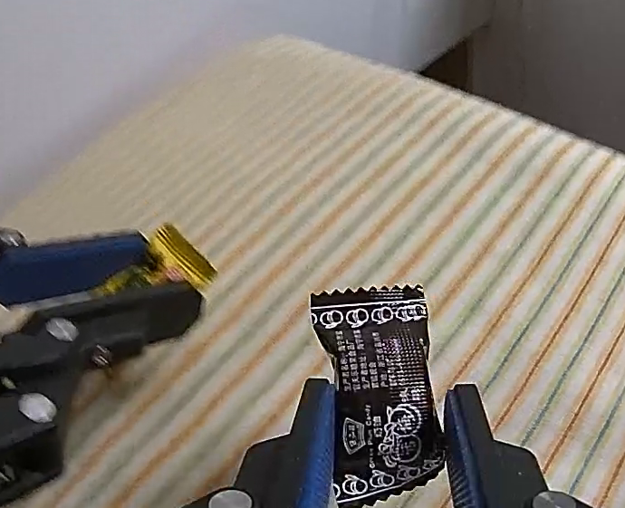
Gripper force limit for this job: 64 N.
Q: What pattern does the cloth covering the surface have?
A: It has thin, roughly parallel stripes in orange and green-blue tones on a pale background.
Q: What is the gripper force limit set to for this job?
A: 64 N
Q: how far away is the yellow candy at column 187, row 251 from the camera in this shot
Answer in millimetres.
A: 170
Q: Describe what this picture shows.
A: Two robot grippers are over a striped cloth surface, one around a black wrapped candy and the other holding a yellow wrapped one.
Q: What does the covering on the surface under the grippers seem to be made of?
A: Woven fabric
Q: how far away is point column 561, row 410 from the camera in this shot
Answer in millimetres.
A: 147
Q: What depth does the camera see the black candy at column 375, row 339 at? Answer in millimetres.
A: 126
